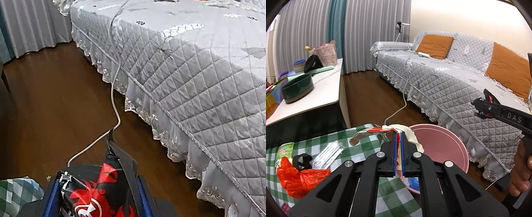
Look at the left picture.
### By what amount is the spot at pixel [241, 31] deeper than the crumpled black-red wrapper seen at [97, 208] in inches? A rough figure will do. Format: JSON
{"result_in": 16}

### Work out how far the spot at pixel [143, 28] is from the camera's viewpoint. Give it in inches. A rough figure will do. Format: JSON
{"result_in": 24}

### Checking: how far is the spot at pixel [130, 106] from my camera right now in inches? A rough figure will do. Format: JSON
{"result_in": 33}

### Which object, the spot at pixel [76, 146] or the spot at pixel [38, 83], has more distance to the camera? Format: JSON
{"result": "spot at pixel [38, 83]"}

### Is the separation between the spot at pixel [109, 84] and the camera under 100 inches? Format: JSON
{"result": true}

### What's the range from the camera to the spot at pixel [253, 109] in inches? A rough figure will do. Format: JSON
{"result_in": 13}

